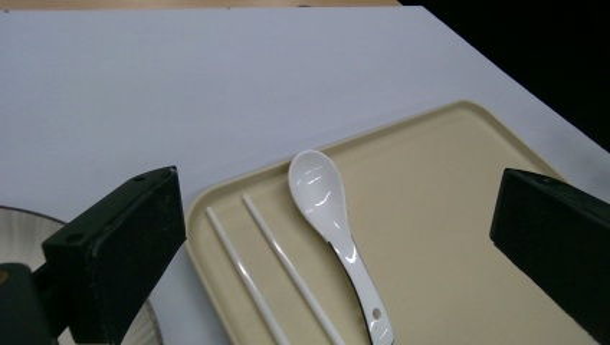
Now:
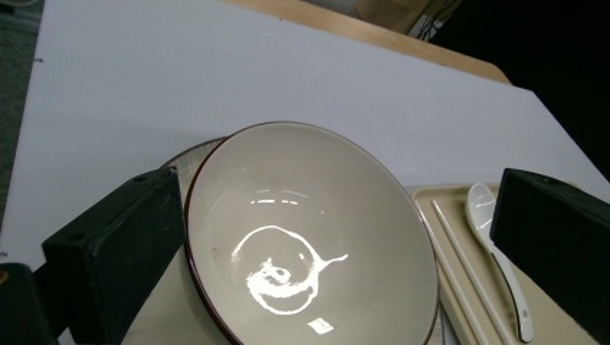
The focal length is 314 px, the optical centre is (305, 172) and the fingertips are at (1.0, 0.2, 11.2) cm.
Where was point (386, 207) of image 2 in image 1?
out of view
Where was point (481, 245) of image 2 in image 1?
[318, 233]
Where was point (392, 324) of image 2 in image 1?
out of view
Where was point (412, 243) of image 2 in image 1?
out of view
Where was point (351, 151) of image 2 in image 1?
out of view
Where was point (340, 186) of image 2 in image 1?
out of view
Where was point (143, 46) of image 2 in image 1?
out of view
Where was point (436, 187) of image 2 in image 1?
[246, 175]
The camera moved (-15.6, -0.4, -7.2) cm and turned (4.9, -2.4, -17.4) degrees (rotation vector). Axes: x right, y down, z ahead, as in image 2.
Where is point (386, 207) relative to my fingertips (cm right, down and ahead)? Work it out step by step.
Same point in image 1: out of view, so can't triangulate
Depth by eye ~ 16.9 cm
Right of the camera = (x - centre x) * depth / focal length = (386 - 305) * 16.9 / 314 = 4.4 cm
Down from the camera = (y - centre y) * depth / focal length = (207 - 172) * 16.9 / 314 = 1.9 cm
From the fingertips = (right, down, depth) - fingertips = (4.4, 1.9, 16.9) - (1.0, 0.2, 11.2) = (3.4, 1.7, 5.7) cm
Between the fingers? no
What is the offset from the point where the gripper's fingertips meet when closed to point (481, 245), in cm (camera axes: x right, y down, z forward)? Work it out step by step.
Same point in image 1: (318, 233)
Lens distortion: small
Without the rotation = (318, 233) rotated by (-4.9, 2.4, 17.4) degrees = (308, 264)
Disparity in x = 308 - 481 = -173 px
Pixels from centre = 308 - 305 = 3 px
Depth = (focal length * move right - pixels from centre * move ahead) / disparity = (314 * (-15.6) - 3 * (-7.2)) / (-173) = (-4898.4 - (-21.6)) / (-173) = -4876.8 / (-173) = 28.2 cm
Right of the camera ~ 16.0 cm
Down from the camera ~ 6.6 cm
From the fingertips = (right, down, depth) - fingertips = (16.0, 6.6, 28.2) - (1.0, 0.2, 11.2) = (15.0, 6.4, 17.0) cm
Between the fingers? no
